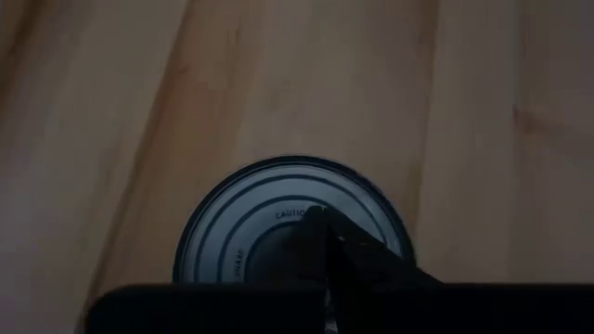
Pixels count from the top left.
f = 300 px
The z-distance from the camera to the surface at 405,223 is 0.146 metres.
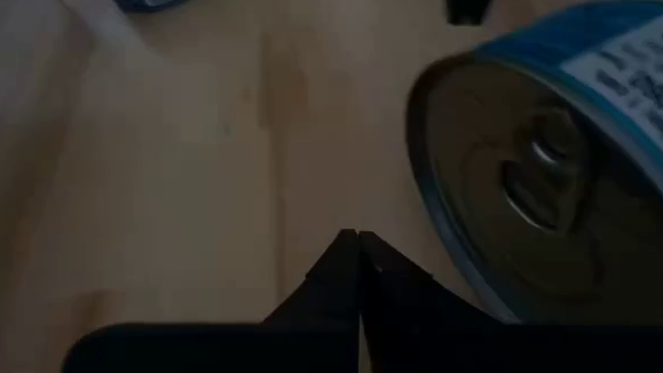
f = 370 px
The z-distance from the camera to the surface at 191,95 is 0.195 metres.
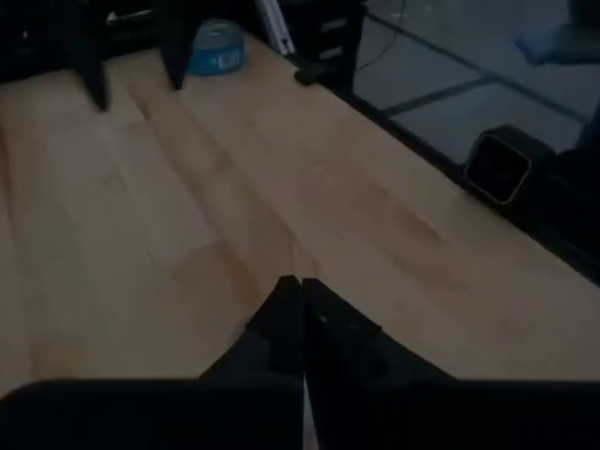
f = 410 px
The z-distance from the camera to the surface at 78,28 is 0.154 metres.
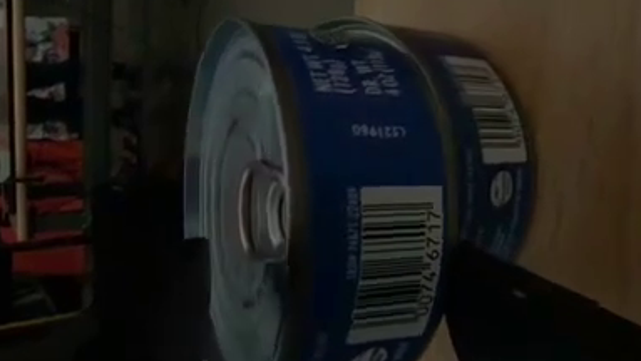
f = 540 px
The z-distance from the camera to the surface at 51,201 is 2.399 metres.
